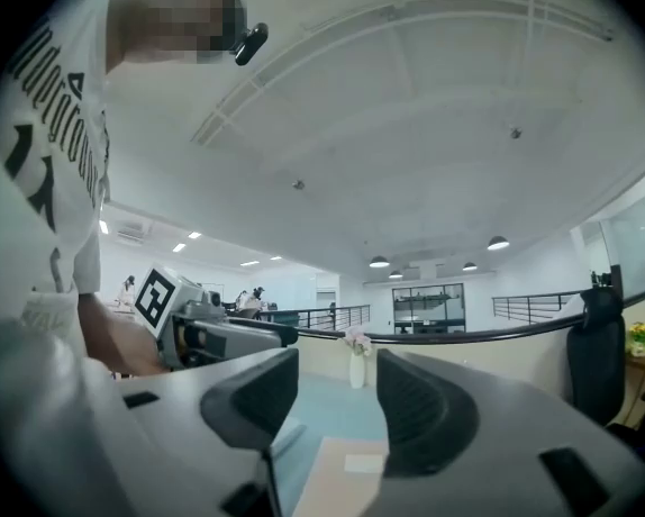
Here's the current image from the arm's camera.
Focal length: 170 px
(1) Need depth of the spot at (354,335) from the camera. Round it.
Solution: 30 inches
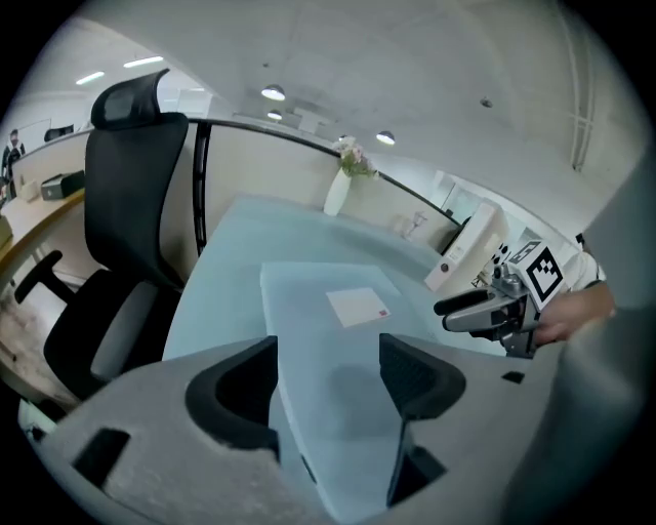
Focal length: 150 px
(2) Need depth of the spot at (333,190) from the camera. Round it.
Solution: 23 inches
